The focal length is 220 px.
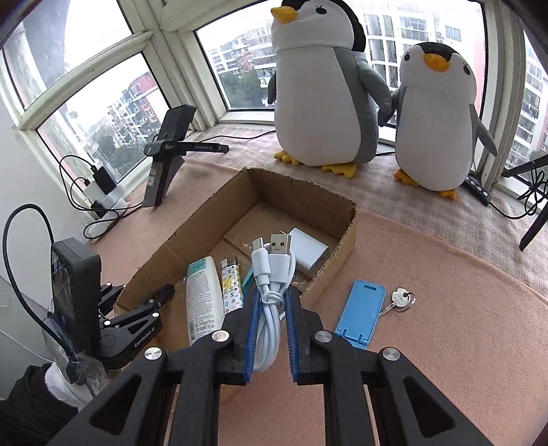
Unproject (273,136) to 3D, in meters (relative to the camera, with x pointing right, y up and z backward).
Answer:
(-0.001, 0.193, -0.467)

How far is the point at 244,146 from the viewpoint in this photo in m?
0.468

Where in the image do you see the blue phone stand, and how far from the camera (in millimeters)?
[360, 312], 191 millimeters

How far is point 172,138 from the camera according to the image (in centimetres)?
37.2

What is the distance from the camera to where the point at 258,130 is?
0.502 metres

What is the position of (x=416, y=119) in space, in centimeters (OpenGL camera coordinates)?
(17.8, 13.2, -21.3)

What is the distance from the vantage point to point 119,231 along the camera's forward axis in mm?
404

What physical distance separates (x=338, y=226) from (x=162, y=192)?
35.3 cm

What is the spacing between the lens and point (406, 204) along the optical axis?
0.869ft

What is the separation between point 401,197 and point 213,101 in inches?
21.71

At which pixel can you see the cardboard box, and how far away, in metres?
(346, 235), 0.181 metres

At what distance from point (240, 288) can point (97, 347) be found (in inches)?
6.30

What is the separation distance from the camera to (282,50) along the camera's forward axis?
24.1 cm

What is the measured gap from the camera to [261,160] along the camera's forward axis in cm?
41.2

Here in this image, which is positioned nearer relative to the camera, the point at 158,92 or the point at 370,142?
the point at 370,142

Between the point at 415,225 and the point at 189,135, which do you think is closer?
the point at 415,225

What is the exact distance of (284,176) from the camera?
0.255m

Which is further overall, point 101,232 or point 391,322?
point 101,232

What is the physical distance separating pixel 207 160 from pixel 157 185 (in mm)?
131
